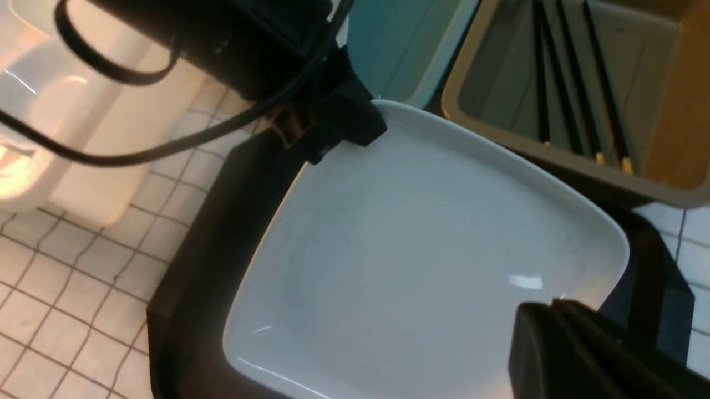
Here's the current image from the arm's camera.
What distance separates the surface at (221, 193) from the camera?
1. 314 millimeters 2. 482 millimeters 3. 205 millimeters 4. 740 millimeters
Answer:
2
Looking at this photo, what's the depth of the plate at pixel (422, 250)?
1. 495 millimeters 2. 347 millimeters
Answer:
2
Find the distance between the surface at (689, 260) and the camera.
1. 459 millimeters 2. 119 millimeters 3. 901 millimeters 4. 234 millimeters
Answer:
1
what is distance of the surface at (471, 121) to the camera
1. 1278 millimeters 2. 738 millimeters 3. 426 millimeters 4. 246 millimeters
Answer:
3
